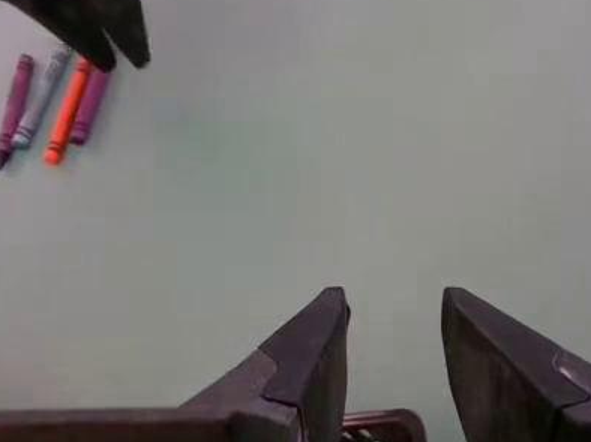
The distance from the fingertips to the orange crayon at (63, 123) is 28.4 cm.
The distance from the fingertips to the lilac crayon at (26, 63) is 35.2 cm.
